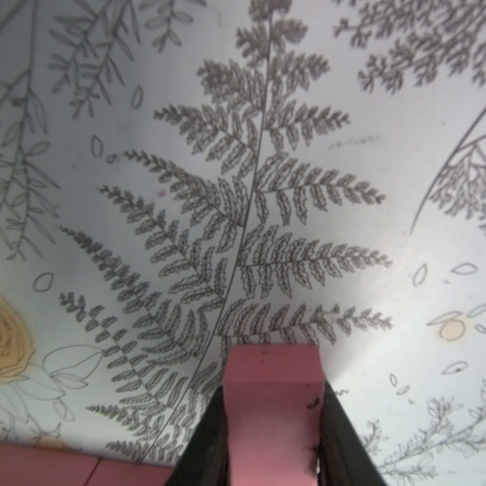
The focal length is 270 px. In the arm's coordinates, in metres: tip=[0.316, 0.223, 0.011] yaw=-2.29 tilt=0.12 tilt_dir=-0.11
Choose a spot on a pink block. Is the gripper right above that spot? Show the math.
Pink block: pixel (273, 377)
Going straight down, the gripper lands at: (272, 400)
Offset right in the image ~ 0.001 m
Offset up in the image ~ 0.022 m
Image right, in the arm's axes = (cos(yaw), sin(yaw)) = (cos(-2.29), sin(-2.29)) = (-0.659, -0.752)
Image up, in the arm's axes = (-sin(yaw), cos(yaw)) = (0.752, -0.659)
Move = offset right * image right + offset up * image up = 0.001 * (-0.659, -0.752) + 0.022 * (0.752, -0.659) = (0.016, -0.015) m
Goal = tip + move = (0.316, 0.223) + (0.016, -0.015) = (0.332, 0.208) m
Length of the move = sqrt(0.016**2 + (-0.015)**2) = 0.022 m
Lined up (within 0.02 m)? 0.022 >= 0.02, so no
